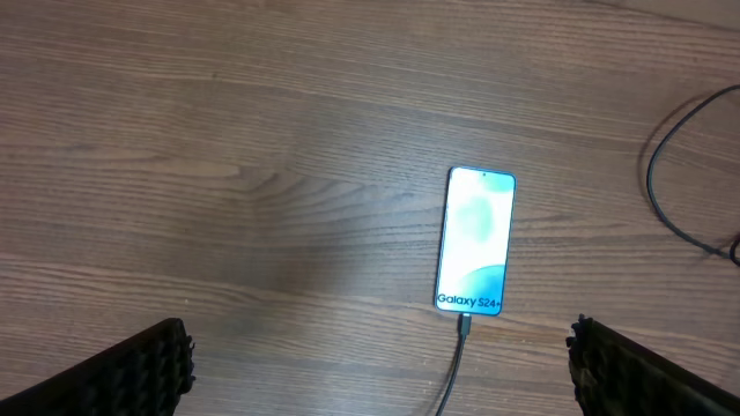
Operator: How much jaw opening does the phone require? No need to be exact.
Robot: around 8 cm
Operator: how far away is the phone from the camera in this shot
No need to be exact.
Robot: around 41 cm
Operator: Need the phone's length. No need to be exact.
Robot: around 16 cm
